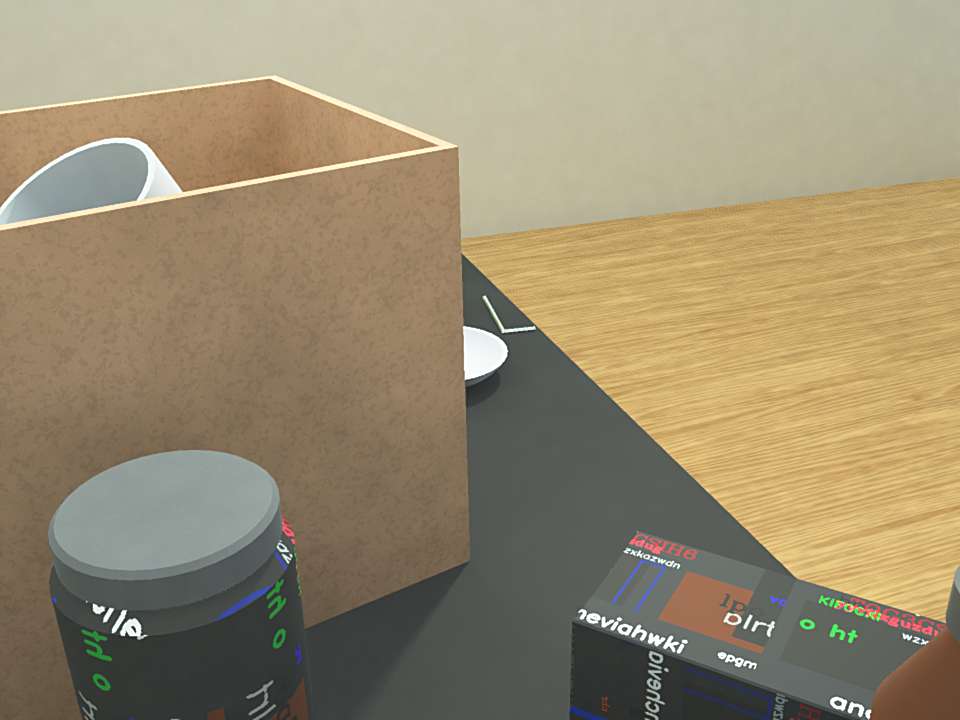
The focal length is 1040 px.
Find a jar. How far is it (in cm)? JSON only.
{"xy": [180, 593], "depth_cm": 30.5}
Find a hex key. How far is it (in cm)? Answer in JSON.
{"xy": [500, 325], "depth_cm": 80.6}
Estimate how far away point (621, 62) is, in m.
3.08
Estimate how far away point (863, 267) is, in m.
2.88
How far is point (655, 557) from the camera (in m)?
0.42
